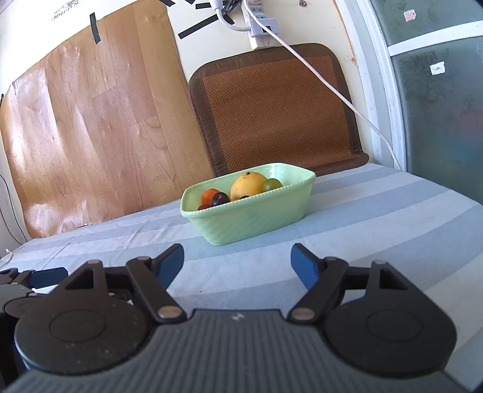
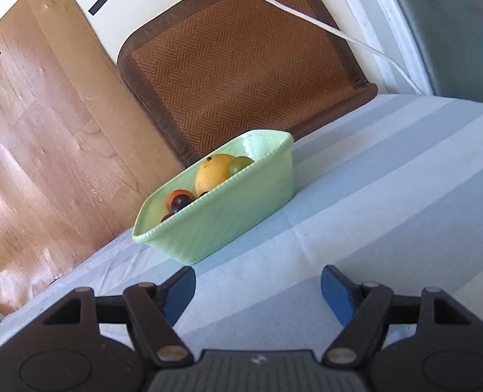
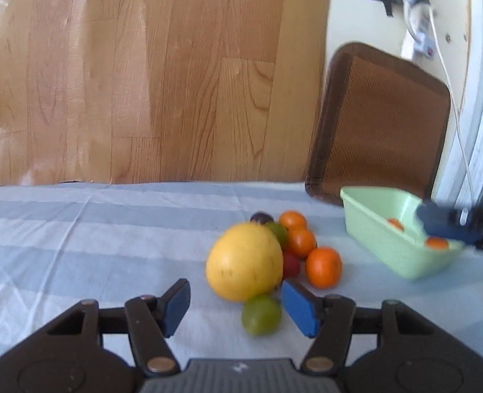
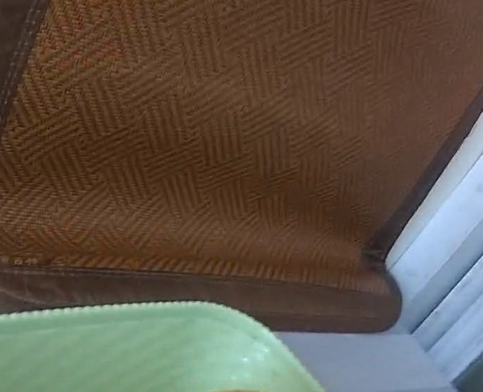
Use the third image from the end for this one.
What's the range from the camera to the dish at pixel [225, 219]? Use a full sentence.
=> The estimated depth of the dish at pixel [225, 219] from the camera is 243 mm.
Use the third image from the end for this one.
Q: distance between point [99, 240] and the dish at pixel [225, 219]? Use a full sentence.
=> Taking depth into account, point [99, 240] and the dish at pixel [225, 219] are 446 mm apart.
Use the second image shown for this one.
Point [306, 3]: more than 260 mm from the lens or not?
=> Yes.
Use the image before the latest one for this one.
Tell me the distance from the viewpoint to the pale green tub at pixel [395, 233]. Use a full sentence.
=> The depth of the pale green tub at pixel [395, 233] is 246 mm.
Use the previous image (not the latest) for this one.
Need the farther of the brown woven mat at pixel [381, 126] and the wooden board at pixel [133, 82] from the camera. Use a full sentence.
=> Comparing the wooden board at pixel [133, 82] and the brown woven mat at pixel [381, 126], the more distant object is the brown woven mat.
